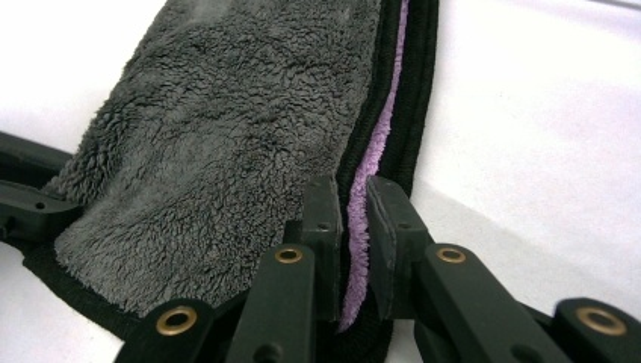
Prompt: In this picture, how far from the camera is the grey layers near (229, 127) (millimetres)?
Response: 133 mm

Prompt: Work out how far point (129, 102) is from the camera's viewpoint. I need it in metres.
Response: 0.152 m

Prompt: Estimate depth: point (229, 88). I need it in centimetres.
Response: 14.6 cm

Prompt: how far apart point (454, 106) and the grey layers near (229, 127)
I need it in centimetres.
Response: 9.3 cm

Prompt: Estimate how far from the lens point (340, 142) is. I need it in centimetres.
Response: 11.6 cm

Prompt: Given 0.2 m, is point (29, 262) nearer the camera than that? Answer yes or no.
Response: Yes

